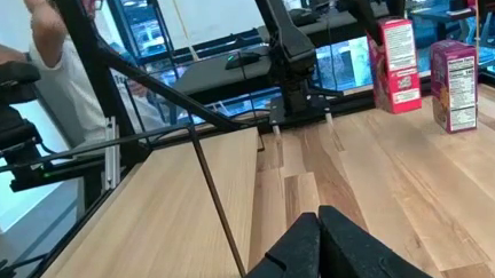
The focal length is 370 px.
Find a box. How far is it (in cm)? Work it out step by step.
Location: (452, 54)
Edges: (452, 41), (455, 131)
Apparent size = sqrt((455 - 452)^2 + (131 - 41)^2) = 90 px
True size: about 13.1 cm
Distance from the camera = focal length * true size / apparent size = 370 * 13.1 / 90 = 53.9 cm
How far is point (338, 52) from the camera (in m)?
1.147
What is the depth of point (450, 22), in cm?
236.4
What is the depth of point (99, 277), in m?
0.358
